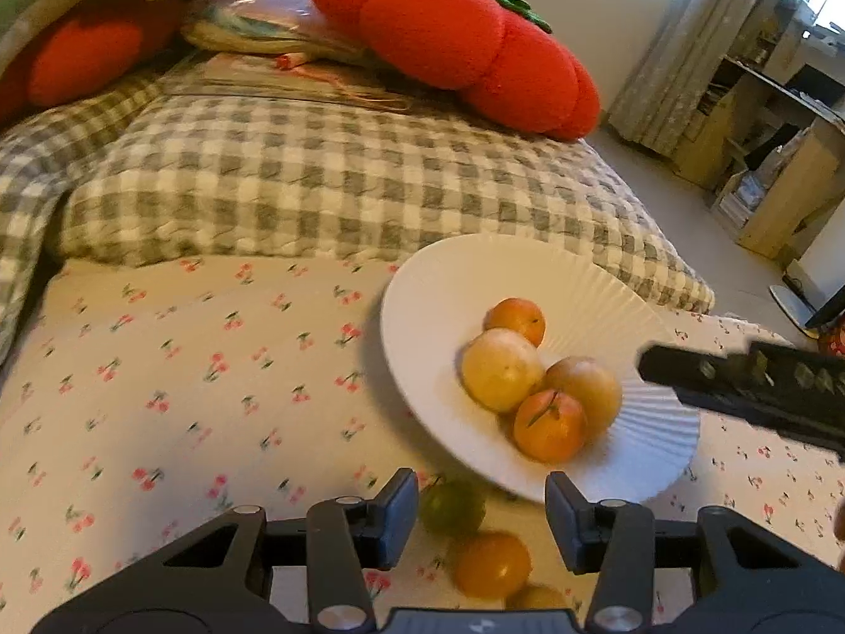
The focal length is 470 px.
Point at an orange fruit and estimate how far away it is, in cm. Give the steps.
Pixel: (549, 427)
Endpoints: (513, 426), (586, 426)
Apparent size = 586 - 513 = 73 px
True size ≈ 3.8 cm
Distance from the camera = focal length × true size / apparent size = 470 × 3.8 / 73 = 24.5 cm
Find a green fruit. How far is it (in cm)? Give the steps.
Pixel: (451, 509)
Endpoints: (452, 480), (452, 536)
Apparent size = 536 - 480 = 56 px
True size ≈ 2.7 cm
Distance from the camera = focal length × true size / apparent size = 470 × 2.7 / 56 = 22.7 cm
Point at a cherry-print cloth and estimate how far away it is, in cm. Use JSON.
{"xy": [165, 395], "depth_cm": 21.8}
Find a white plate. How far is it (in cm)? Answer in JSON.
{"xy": [437, 299], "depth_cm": 28.8}
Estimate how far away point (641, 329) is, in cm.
33.2
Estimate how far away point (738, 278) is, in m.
1.513
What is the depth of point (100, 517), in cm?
16.6
